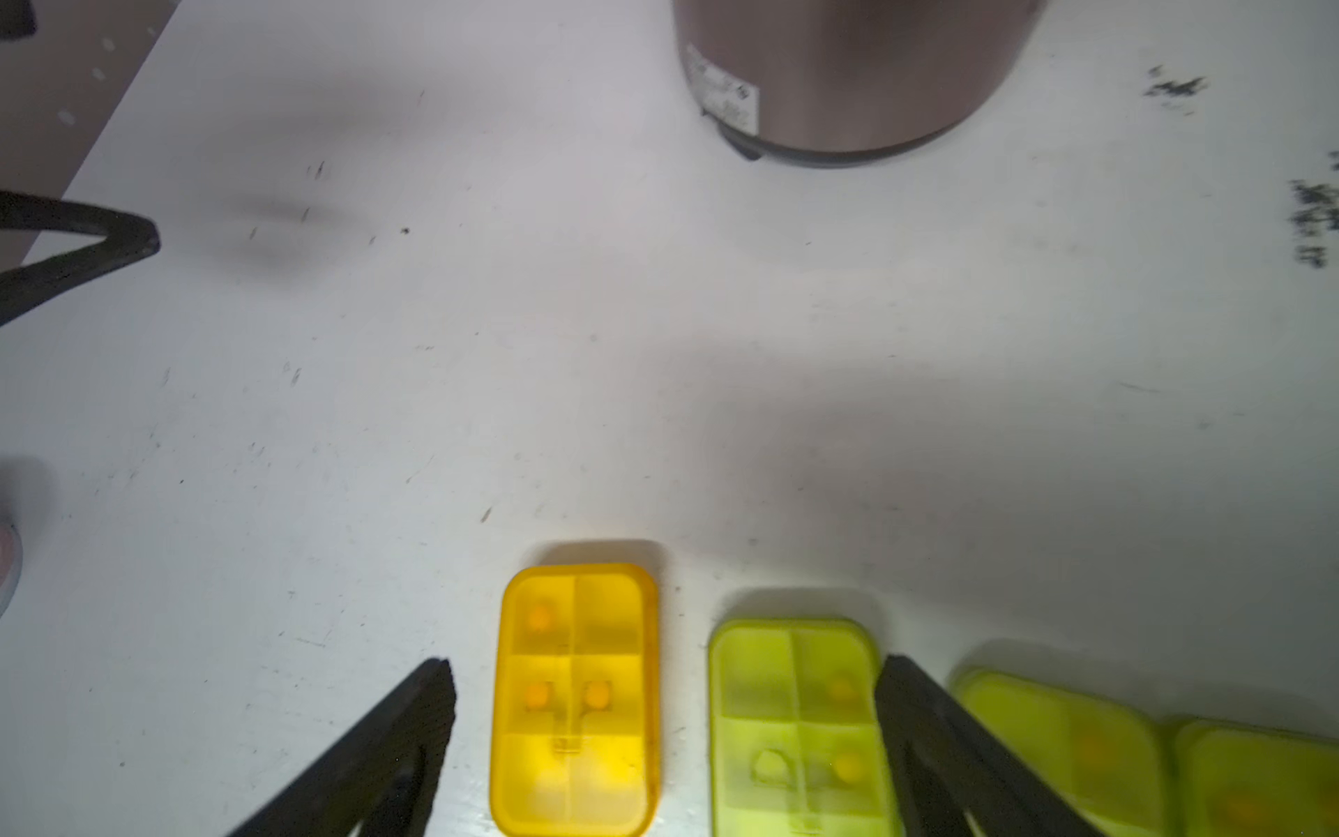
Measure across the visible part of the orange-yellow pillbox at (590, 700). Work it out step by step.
Physical span ≈ 7.1 cm
Edge pixels: (494, 700), (659, 700)
Span in pixels = 659 - 494 = 165 px
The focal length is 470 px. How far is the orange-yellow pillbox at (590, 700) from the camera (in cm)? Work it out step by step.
Depth = focal length * physical span / span in pixels = 470 * 7.1 / 165 = 20.2 cm
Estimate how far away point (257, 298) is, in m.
0.313
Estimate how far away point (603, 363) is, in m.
0.262
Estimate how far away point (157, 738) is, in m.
0.237
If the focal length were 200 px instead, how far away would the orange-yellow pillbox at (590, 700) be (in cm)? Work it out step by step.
Depth = focal length * physical span / span in pixels = 200 * 7.1 / 165 = 8.6 cm
